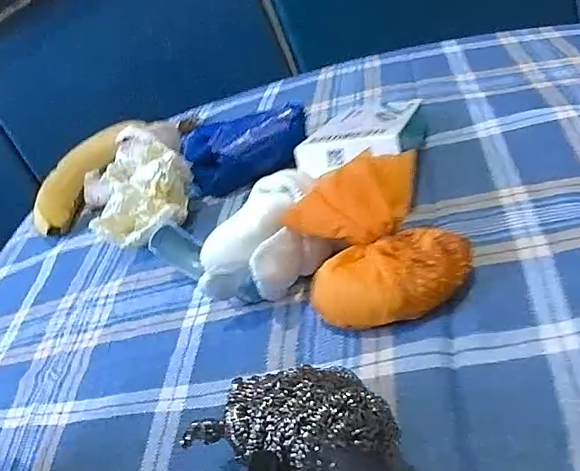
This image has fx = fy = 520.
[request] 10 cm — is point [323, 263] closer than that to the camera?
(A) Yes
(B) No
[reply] B
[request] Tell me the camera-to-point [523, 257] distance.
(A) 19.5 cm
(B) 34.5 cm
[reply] A
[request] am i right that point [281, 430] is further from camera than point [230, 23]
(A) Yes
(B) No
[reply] B
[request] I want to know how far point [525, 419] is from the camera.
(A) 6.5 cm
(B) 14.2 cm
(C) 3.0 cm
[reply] B
